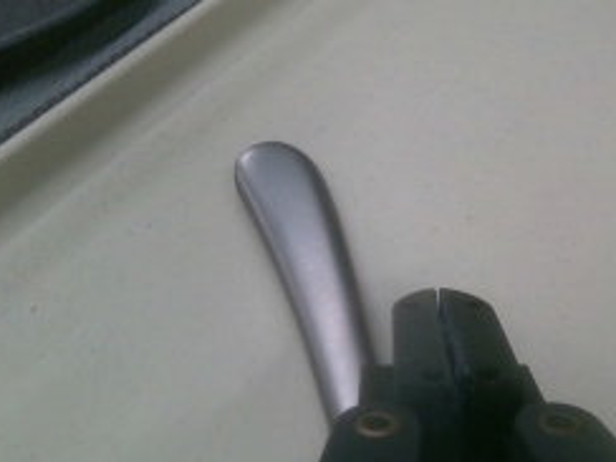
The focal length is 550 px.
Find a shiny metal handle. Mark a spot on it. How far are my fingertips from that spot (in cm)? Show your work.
Where the fingertips would meet: pixel (430, 339), depth ≈ 11.4 cm
Shiny metal handle: pixel (281, 185), depth ≈ 12.1 cm
Ahead = object depth - fingertip depth = 12.1 - 11.4 = 0.7 cm
Right of the fingertips ≈ -3.2 cm
Down from the fingertips ≈ -3.4 cm
Straight-line distance = √(ahead² + right² + down²) = √(0.7² + (-3.2)² + (-3.4)²) = 4.7 cm
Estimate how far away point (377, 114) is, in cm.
13.5
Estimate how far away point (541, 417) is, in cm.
7.2
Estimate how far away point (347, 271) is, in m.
0.106
